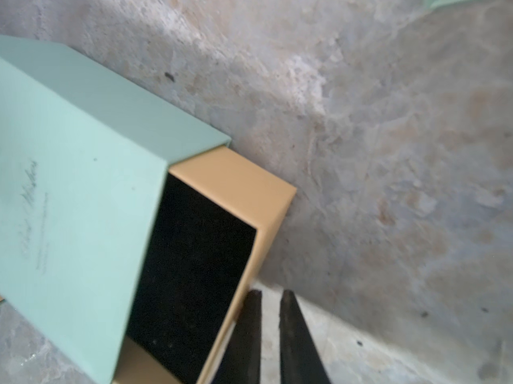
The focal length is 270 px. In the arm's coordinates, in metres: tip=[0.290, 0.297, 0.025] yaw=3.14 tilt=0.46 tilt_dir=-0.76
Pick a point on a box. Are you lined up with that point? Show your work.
Box: pixel (70, 143)
Going straight down, the gripper lands at: (285, 287)
Gap right in the image ≈ -0.058 m
Gap up in the image ≈ 0.055 m
Image right, in the arm's axes = (cos(yaw), sin(yaw)) = (cos(3.14), sin(3.14)) = (-1.000, 0.002)
Image up, in the arm's axes = (-sin(yaw), cos(yaw)) = (-0.002, -1.000)
Move = gap right × image right + gap up × image up = -0.058 × (-1.000, 0.002) + 0.055 × (-0.002, -1.000) = (0.058, -0.055) m
Target = tip + move = (0.290, 0.297) + (0.058, -0.055) = (0.348, 0.242) m
Length of the move = √(0.058² + (-0.055)²) = 0.080 m
Lined up (within 0.02 m)? 0.080 ≥ 0.02, so no
